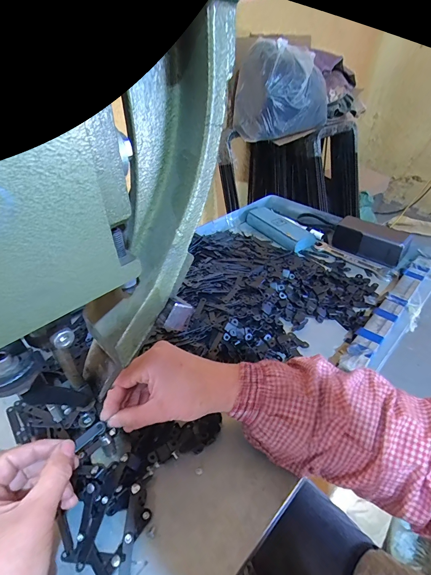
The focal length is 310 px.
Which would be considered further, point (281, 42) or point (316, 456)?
point (281, 42)

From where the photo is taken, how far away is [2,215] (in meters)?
0.125

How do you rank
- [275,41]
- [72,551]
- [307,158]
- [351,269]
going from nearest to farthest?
[72,551] → [351,269] → [275,41] → [307,158]

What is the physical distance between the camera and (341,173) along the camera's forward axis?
1673 mm

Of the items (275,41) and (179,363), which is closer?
(179,363)

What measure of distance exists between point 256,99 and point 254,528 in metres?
1.344

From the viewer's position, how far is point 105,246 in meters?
0.167

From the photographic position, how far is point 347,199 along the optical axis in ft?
5.636

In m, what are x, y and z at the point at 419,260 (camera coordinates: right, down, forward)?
(0.367, -0.048, 0.561)

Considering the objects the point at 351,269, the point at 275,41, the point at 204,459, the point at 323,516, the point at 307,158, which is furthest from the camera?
the point at 307,158

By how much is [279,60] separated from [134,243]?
1.267 meters

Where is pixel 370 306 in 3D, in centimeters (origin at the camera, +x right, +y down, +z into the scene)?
(24.9, 3.0, 50.1)

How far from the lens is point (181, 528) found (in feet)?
0.919

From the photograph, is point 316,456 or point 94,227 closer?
point 94,227

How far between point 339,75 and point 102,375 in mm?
1625

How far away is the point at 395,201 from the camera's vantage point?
2.385 meters

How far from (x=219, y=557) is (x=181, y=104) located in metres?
0.348

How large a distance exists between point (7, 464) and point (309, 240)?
0.576 metres

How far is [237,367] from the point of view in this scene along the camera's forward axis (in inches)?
12.38

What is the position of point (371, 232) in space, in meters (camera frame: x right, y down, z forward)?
(0.293, -0.104, 0.586)

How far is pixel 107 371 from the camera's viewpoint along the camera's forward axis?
247 mm

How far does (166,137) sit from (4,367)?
16.2cm

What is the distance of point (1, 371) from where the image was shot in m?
0.169
